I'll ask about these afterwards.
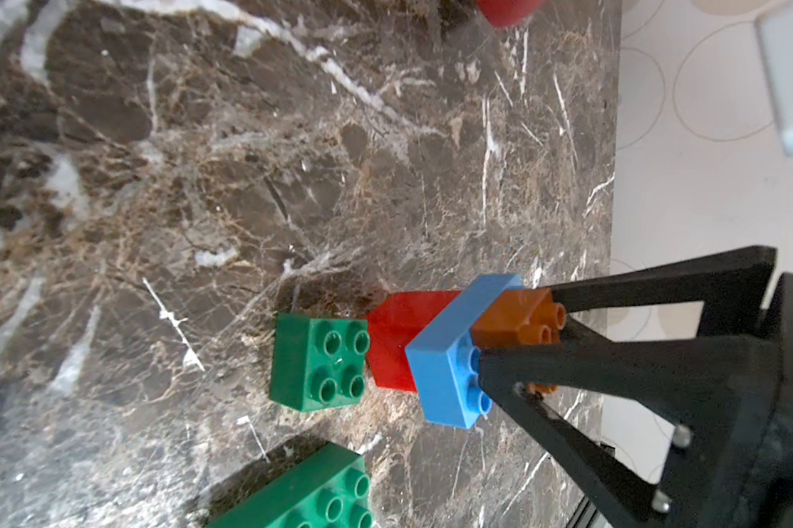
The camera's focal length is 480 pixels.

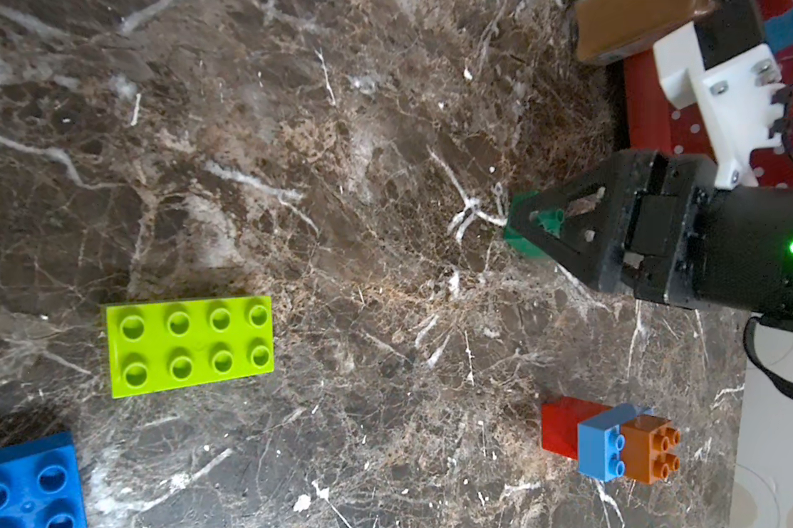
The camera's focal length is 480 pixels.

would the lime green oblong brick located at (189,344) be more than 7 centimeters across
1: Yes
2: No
2
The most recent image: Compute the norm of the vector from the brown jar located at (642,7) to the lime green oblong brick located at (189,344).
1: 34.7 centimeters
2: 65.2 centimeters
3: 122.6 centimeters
1
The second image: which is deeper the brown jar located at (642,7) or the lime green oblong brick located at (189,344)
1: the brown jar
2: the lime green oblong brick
1
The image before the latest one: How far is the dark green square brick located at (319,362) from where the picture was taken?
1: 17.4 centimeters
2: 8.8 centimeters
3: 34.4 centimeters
1
